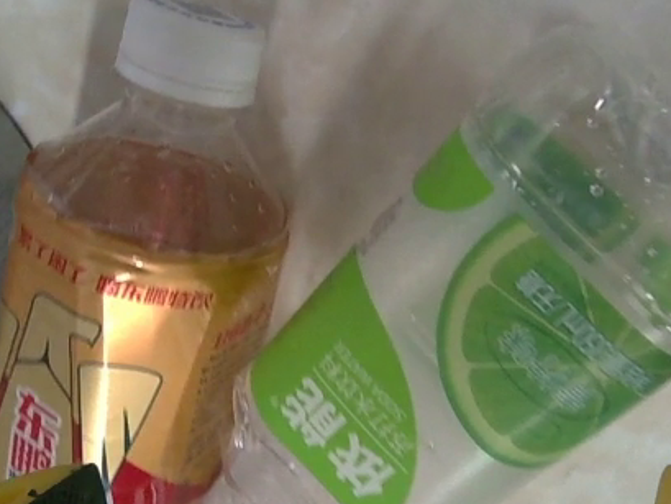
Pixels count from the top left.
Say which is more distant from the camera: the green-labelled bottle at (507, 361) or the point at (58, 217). The point at (58, 217)
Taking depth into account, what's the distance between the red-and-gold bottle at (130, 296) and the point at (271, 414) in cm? 3.9 cm
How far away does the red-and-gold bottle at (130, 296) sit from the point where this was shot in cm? 13.9 cm
